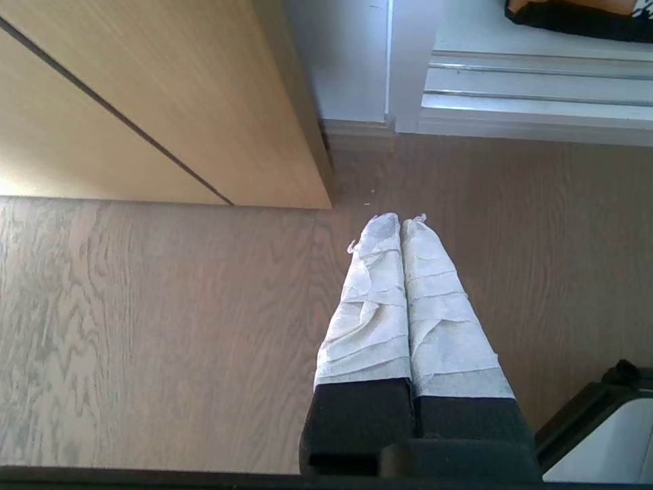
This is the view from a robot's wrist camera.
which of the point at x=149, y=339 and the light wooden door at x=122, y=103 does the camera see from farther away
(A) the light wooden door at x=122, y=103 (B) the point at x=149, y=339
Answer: B
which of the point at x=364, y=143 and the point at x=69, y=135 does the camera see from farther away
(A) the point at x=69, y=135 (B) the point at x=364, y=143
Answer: B
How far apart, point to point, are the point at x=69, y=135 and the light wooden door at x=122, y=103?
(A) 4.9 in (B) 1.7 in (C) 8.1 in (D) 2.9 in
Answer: A
